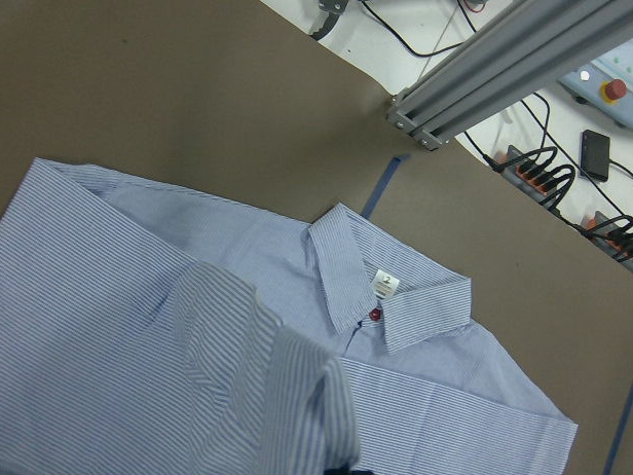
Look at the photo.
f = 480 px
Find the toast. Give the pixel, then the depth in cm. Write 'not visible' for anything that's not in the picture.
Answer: not visible
Distance between the spot at (528, 361) and the strip @ (382, 186) please
Answer in cm. Write 'not visible' for anything that's not in the picture.
Answer: Around 25.3 cm.
Do you see an aluminium post anywhere? (Y/N)
Answer: Y.
Need depth of the spot at (251, 184) from the camera. Answer in cm.
Answer: Around 44.9 cm.
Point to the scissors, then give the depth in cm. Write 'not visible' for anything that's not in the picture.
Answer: not visible
Answer this for the image: the spot at (411, 412) closer to the camera than the spot at (84, 301)? (Y/N)
Answer: N.
